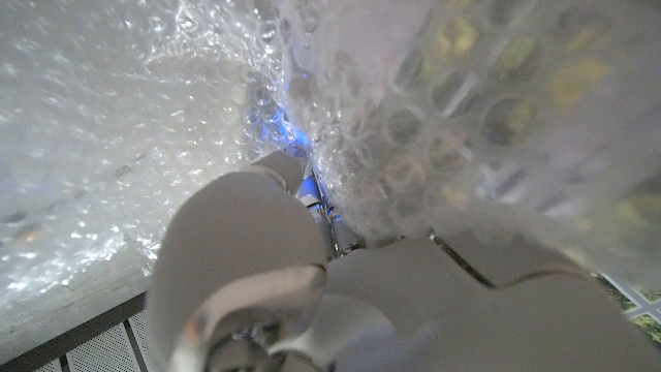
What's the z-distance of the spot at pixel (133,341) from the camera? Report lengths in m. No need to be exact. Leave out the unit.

1.04

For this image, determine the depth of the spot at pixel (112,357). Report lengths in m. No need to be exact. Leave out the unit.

0.99

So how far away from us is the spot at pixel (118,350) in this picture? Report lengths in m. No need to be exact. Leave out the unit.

1.01

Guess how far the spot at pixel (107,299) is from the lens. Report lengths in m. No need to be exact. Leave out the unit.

1.03

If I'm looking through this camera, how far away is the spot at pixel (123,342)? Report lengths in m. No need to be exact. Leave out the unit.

1.03

